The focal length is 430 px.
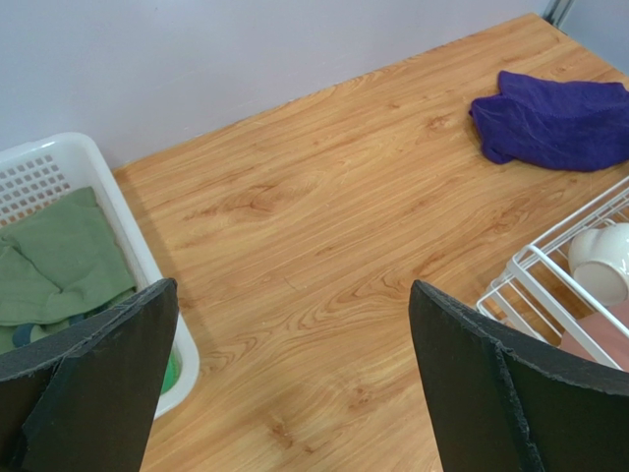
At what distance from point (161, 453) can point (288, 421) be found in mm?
126

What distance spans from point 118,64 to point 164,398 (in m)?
0.38

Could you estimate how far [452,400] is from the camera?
109mm

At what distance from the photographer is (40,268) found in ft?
1.45

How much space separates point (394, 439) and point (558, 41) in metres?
0.76

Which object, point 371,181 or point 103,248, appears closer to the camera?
point 103,248

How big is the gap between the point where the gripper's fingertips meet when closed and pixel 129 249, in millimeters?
335

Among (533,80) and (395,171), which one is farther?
(533,80)

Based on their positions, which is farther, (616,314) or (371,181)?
(371,181)

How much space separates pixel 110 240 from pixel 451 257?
0.40m

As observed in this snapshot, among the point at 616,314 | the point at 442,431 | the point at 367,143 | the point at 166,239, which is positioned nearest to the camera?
the point at 442,431

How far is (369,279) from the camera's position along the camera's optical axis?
512 mm

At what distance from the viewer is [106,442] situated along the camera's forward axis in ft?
0.30

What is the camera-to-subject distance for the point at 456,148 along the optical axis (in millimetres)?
633

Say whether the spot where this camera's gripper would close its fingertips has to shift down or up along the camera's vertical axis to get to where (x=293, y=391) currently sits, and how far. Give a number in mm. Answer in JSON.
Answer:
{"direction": "down", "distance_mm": 142}

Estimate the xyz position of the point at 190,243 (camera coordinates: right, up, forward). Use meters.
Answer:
(-0.156, -0.009, 0.526)

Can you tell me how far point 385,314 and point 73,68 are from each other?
0.45 meters

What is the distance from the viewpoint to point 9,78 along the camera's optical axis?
0.43 meters

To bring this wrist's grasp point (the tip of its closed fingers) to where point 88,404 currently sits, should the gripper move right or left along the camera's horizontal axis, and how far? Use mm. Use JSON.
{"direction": "left", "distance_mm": 38}

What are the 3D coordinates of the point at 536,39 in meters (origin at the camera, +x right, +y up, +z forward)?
(0.402, 0.356, 0.786)

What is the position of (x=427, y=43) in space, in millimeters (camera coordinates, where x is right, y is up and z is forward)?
(194, 333, 744)

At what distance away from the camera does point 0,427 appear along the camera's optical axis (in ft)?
0.19

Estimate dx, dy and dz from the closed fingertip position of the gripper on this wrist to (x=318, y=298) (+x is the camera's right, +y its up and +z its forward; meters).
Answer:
(0.013, -0.053, 0.347)

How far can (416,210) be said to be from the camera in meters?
0.57

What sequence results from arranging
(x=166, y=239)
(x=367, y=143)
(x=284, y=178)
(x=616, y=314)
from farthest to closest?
(x=367, y=143) > (x=284, y=178) > (x=166, y=239) > (x=616, y=314)

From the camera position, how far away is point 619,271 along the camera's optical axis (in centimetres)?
40.3

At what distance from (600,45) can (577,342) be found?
2.257 feet
